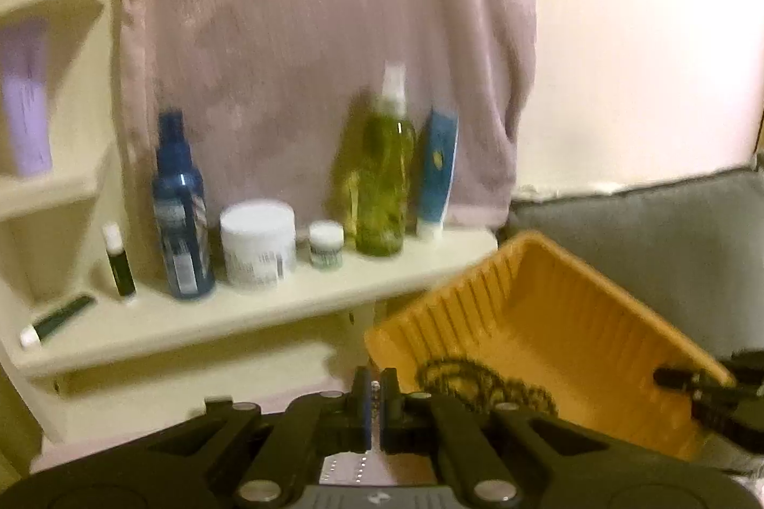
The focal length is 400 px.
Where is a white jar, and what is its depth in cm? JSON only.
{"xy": [258, 230], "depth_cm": 30.3}
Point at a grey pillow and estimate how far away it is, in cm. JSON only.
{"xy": [700, 250], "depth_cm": 32.3}
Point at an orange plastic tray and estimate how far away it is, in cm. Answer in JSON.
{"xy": [533, 313], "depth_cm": 40.6}
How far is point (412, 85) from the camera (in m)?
0.352
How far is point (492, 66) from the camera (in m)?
0.379
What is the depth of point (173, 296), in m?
0.303
